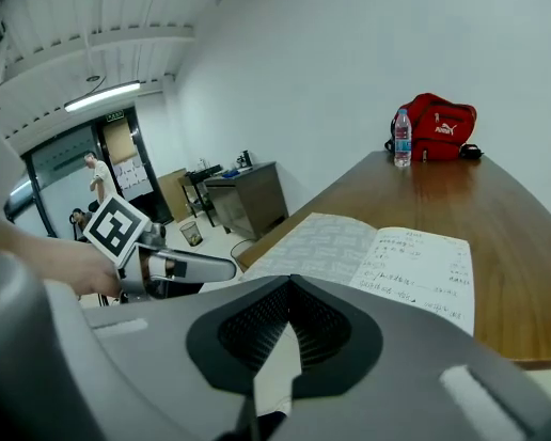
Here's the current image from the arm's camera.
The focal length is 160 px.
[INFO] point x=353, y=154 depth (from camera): 90.8 cm
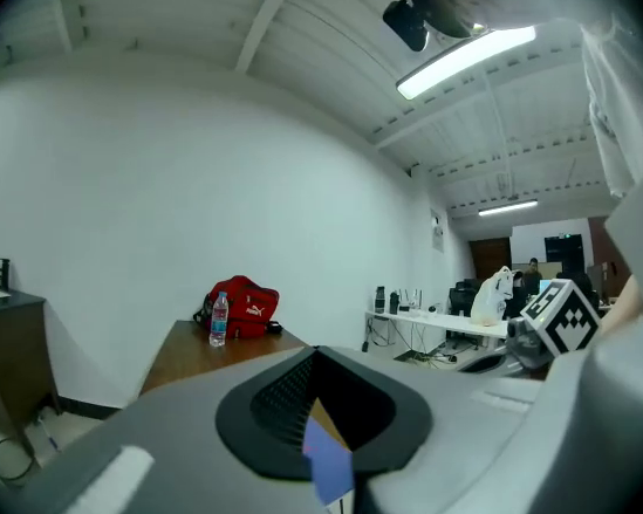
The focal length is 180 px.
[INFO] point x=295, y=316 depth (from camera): 117.4 cm
